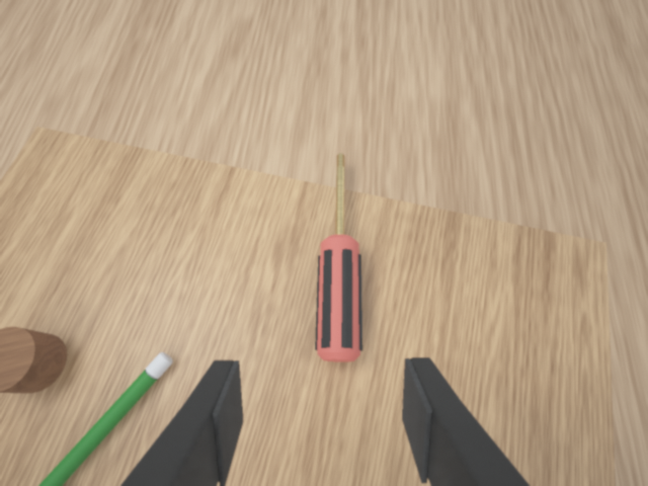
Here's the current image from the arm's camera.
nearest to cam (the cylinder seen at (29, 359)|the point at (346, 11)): the cylinder seen at (29, 359)
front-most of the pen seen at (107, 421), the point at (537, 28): the pen seen at (107, 421)
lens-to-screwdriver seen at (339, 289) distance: 7.4 inches
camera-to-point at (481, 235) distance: 8.7 inches
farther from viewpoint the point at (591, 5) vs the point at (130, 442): the point at (591, 5)
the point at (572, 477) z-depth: 6.8 inches
